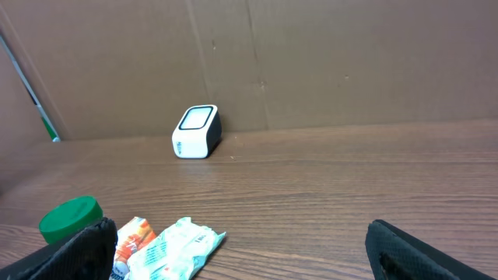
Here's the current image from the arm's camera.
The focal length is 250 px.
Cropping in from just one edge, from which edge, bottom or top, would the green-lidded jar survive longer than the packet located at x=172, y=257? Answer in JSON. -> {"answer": "bottom"}
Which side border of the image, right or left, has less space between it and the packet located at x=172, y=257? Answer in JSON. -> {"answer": "left"}
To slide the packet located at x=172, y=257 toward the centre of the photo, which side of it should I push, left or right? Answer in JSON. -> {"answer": "left"}
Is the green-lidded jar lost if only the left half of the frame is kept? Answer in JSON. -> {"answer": "no"}
